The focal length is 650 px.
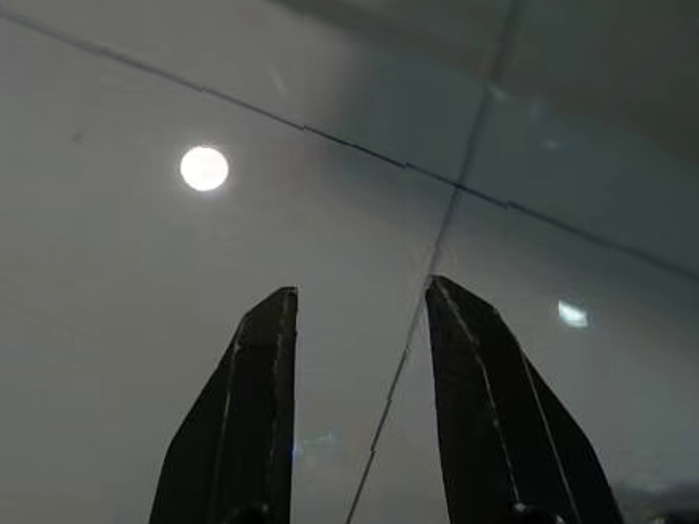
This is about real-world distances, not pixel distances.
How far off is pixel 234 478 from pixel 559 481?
0.117 ft

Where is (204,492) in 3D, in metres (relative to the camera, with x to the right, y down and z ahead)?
(-0.016, 0.025, 0.072)

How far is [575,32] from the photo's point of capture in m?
0.87

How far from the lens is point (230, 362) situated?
87mm

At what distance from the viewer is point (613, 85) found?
34.18 inches

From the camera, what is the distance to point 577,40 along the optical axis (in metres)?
0.87

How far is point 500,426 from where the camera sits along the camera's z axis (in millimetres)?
78

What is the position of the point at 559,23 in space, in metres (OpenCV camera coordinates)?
(0.283, -0.323, 0.868)

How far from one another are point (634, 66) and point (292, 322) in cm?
91.6

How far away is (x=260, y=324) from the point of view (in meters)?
0.09

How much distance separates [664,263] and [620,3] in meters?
0.36

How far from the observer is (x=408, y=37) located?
835 mm

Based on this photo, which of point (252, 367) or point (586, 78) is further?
point (586, 78)

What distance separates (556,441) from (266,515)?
0.03 metres

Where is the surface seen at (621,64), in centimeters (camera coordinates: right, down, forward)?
(36.6, -26.6, 87.2)

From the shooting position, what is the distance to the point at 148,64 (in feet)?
2.50

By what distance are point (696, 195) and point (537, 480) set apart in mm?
920

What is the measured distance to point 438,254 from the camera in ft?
2.58

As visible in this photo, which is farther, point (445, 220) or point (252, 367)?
point (445, 220)

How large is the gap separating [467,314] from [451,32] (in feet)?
2.69
